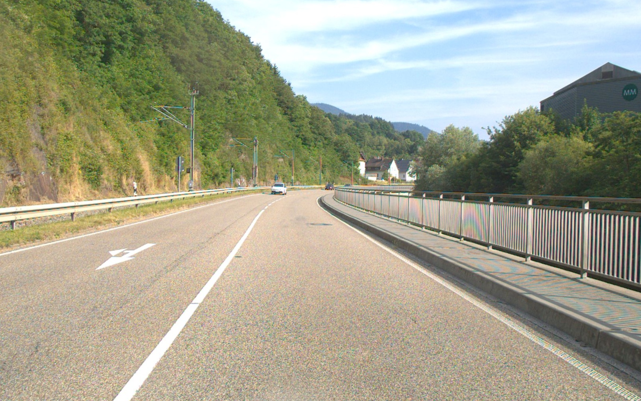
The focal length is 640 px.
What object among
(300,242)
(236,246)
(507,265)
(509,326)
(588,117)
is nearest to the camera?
(509,326)

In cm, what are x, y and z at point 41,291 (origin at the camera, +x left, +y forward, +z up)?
(377, 862, -117)

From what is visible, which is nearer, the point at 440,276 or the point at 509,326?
the point at 509,326

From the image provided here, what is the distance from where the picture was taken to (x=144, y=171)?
64.1m

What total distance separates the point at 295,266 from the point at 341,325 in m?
5.26

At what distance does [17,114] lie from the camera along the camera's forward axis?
3746 centimetres

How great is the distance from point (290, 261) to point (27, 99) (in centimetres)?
3190

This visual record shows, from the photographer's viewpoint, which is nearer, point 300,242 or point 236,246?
point 236,246

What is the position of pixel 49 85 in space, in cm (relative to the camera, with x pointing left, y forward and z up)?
(1911, 4460, 771)

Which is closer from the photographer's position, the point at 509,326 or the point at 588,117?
the point at 509,326

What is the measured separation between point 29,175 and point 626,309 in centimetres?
3614

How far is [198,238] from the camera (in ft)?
57.8

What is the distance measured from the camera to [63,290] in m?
8.82

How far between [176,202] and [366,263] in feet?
77.0

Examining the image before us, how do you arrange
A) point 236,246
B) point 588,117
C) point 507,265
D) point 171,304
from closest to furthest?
1. point 171,304
2. point 507,265
3. point 236,246
4. point 588,117

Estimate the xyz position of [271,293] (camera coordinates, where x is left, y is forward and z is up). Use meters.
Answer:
(0.68, 8.83, -1.21)

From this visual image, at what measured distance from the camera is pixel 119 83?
62.2 m

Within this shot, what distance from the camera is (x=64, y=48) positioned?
2073 inches

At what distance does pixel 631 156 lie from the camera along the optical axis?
54054mm

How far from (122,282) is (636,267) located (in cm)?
725

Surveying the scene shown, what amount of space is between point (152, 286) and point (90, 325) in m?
2.55

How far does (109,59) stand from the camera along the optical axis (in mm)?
73112

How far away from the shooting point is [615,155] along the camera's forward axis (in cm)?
5983
